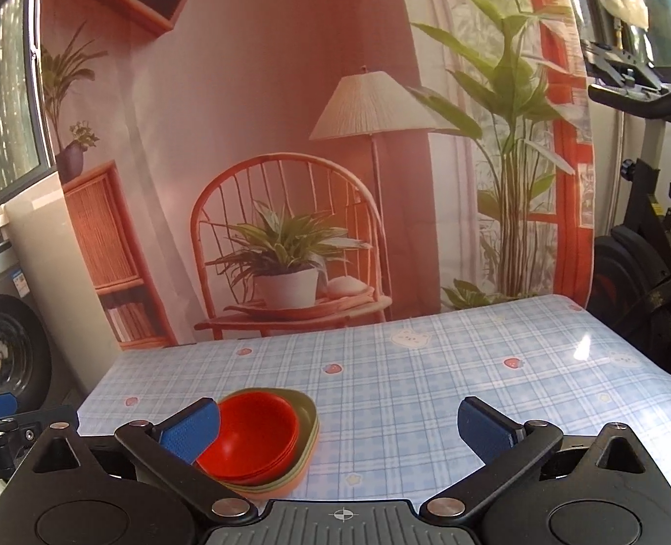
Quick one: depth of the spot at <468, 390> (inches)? 17.4 inches
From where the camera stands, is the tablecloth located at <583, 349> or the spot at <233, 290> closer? The tablecloth located at <583, 349>
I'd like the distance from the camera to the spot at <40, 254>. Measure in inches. 44.4 inches
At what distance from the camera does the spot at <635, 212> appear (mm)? 641 millimeters
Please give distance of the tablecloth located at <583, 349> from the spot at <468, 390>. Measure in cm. 20.5 centimeters
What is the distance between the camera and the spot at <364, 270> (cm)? 78.2 centimeters
